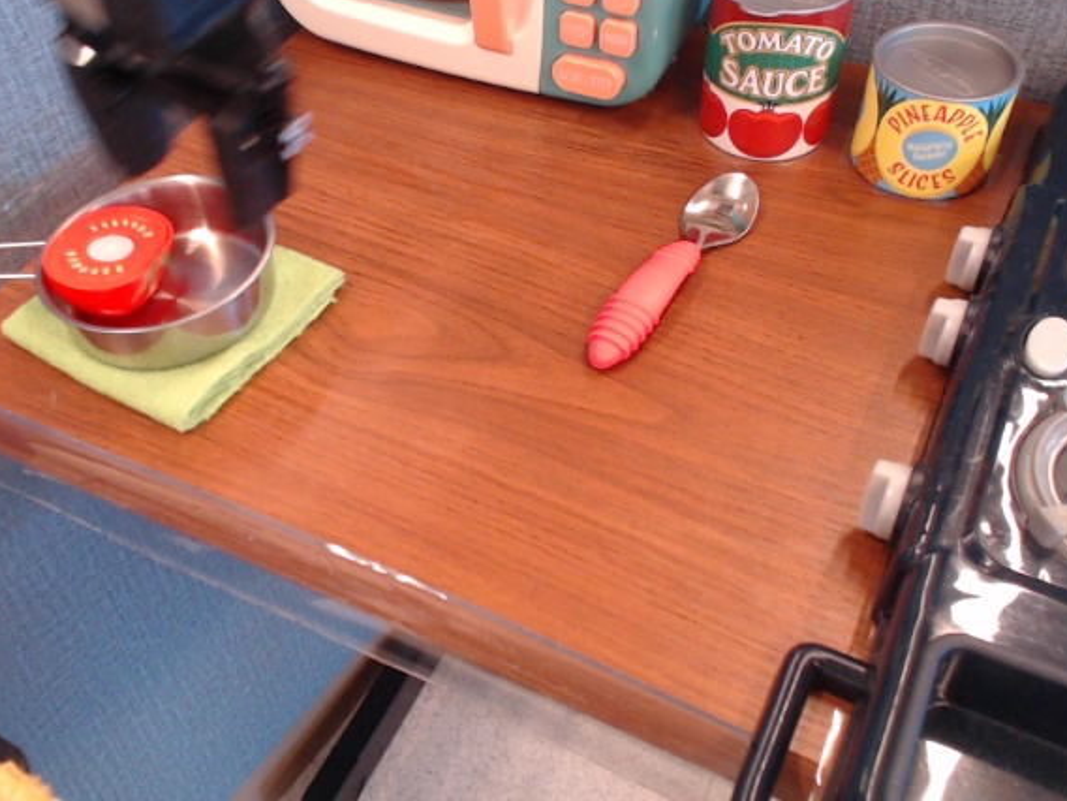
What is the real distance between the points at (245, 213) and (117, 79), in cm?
6.4
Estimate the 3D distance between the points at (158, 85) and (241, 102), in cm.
4.0
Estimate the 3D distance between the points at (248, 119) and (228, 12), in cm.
3.9
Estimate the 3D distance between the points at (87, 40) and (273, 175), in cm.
7.4
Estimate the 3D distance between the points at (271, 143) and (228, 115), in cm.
1.7
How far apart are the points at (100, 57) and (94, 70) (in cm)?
0.5
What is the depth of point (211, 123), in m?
0.356
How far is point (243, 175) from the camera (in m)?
0.366
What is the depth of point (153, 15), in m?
0.341
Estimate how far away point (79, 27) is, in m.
0.377
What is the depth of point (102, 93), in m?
0.383
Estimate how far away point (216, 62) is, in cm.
34.5
